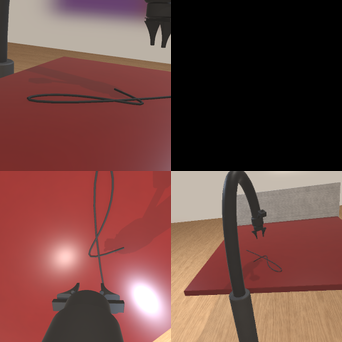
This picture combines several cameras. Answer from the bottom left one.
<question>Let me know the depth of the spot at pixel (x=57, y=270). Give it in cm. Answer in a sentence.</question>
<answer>The camera sees the spot at pixel (x=57, y=270) at a depth of 30.1 centimeters.</answer>
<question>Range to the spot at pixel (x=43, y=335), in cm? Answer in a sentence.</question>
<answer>From the lens, the spot at pixel (x=43, y=335) is about 39.9 centimeters away.</answer>
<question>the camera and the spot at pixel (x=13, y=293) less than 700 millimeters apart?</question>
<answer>yes</answer>
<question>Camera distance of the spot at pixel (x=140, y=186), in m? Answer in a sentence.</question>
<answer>The spot at pixel (x=140, y=186) has a depth from the camera of 0.207 meters.</answer>
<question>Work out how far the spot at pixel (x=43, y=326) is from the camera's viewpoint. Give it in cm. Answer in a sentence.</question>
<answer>Along the camera's viewing axis, the spot at pixel (x=43, y=326) is 38.3 centimeters out.</answer>
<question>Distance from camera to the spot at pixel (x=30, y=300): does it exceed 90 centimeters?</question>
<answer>no</answer>
